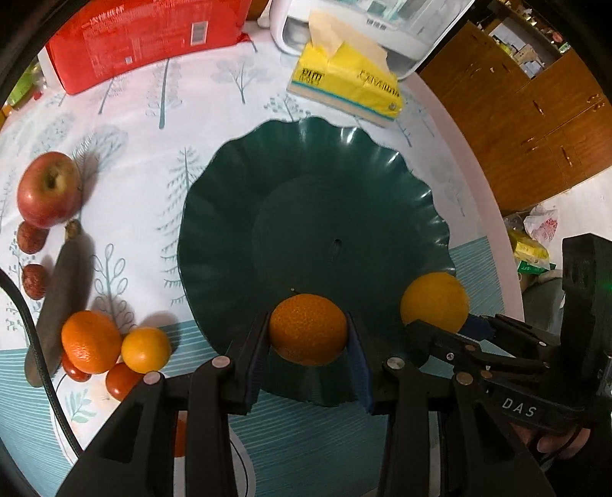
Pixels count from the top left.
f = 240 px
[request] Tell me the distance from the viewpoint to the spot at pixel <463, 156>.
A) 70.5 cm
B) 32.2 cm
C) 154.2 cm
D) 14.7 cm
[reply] B
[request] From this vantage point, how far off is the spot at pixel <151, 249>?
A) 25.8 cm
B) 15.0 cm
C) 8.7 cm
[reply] B
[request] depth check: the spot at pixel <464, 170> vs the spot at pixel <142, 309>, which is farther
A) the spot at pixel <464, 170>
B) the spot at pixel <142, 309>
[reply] A
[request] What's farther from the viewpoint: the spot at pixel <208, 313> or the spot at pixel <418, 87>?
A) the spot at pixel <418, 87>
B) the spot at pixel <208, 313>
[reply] A
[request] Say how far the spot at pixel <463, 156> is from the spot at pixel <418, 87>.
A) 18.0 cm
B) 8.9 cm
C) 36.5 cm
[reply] A
